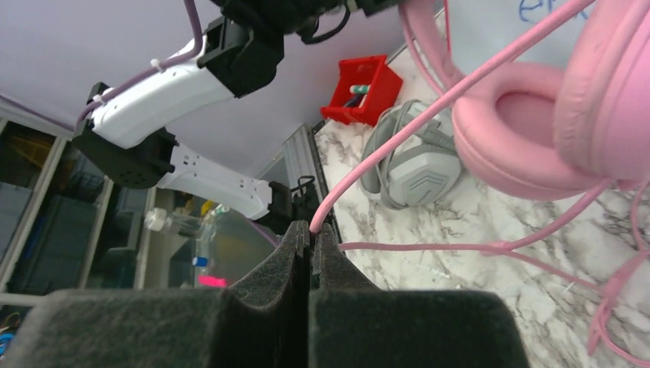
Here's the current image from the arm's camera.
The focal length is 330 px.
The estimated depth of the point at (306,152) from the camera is 0.84 m.
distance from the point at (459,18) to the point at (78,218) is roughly 2.37 m
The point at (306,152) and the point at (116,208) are 1.98 m apart.
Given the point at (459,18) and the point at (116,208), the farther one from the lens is the point at (116,208).
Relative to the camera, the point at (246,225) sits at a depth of 0.95 m.
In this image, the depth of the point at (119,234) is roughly 2.17 m.
